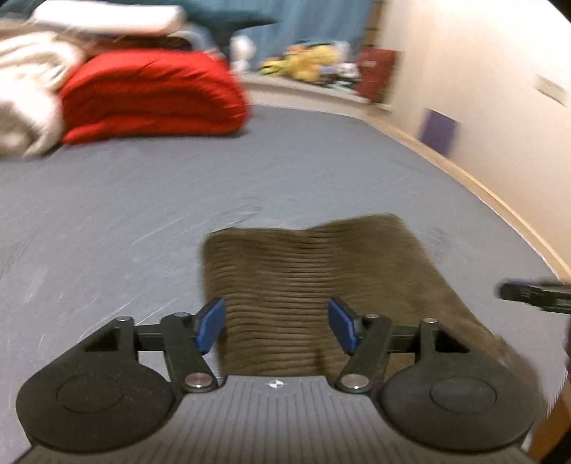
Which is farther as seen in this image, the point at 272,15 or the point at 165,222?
the point at 272,15

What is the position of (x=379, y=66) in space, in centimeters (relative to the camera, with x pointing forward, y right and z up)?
(120.5, 58.0, 100.1)

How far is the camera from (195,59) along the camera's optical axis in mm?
614

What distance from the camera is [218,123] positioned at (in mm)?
717

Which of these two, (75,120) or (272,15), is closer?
(75,120)

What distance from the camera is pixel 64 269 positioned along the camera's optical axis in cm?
27.8

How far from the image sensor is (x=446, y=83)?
114.6 cm

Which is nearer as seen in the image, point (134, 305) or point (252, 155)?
point (134, 305)

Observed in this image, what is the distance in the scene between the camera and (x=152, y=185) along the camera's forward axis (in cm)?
47.7

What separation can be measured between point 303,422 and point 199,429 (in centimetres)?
2.3

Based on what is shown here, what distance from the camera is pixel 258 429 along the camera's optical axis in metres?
0.047

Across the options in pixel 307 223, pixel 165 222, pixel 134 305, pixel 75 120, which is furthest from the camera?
pixel 75 120

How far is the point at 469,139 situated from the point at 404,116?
46.2 centimetres

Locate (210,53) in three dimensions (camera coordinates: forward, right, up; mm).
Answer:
(710, -229, 631)

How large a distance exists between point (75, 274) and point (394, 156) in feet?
3.497

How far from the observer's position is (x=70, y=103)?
0.495 meters

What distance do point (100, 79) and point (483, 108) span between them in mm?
1671

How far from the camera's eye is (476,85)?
3.178 ft

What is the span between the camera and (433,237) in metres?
0.520

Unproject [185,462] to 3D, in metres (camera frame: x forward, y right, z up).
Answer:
(0.035, -0.018, -0.042)

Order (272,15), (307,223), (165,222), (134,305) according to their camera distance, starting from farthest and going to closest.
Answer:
(272,15) > (307,223) > (165,222) > (134,305)

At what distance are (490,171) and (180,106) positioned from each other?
1.438m

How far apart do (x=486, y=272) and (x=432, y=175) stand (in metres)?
0.564
